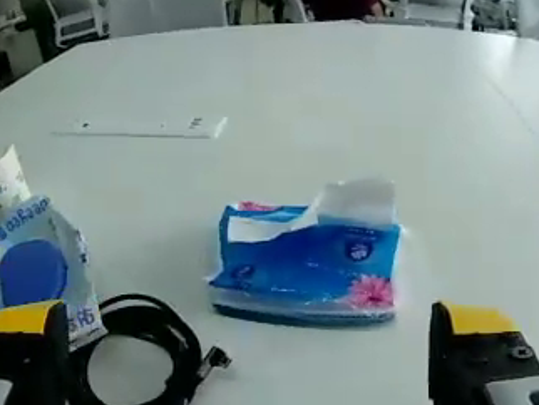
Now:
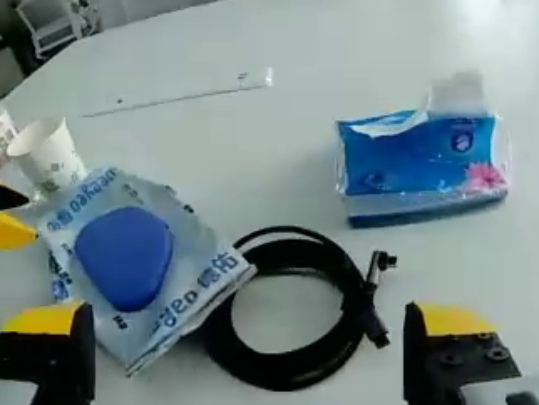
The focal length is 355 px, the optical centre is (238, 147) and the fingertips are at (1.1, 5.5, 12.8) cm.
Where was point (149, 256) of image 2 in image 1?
[45, 290]
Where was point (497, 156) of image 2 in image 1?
[398, 272]
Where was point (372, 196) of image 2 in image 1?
[236, 292]
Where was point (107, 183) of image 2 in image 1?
[40, 212]
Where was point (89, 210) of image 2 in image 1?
[19, 233]
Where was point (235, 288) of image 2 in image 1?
[86, 341]
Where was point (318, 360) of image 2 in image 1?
out of view
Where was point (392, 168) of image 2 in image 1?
[268, 265]
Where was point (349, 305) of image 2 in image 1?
[173, 384]
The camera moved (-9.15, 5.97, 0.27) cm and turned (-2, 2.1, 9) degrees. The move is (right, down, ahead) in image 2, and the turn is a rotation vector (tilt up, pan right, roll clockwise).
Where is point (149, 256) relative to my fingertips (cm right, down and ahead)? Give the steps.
Match in image 1: (45, 290)
Lens distortion: too large to triangulate
Depth ≈ 25.5 cm
Right of the camera ≈ -6.8 cm
Down from the camera ≈ 8.3 cm
Offset = (right, down, depth) - fingertips = (-6.8, 8.3, 25.5) - (1.1, 5.5, 12.8) = (-7.9, 2.8, 12.7) cm
Between the fingers? no
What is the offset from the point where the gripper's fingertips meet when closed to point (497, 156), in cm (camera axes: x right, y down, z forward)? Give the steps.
Match in image 1: (398, 272)
Lens distortion: too large to triangulate
Depth ≈ 24.1 cm
Right of the camera ≈ 21.9 cm
Down from the camera ≈ 0.7 cm
Offset = (right, down, depth) - fingertips = (21.9, 0.7, 24.1) - (1.1, 5.5, 12.8) = (20.8, -4.8, 11.3) cm
Between the fingers? no
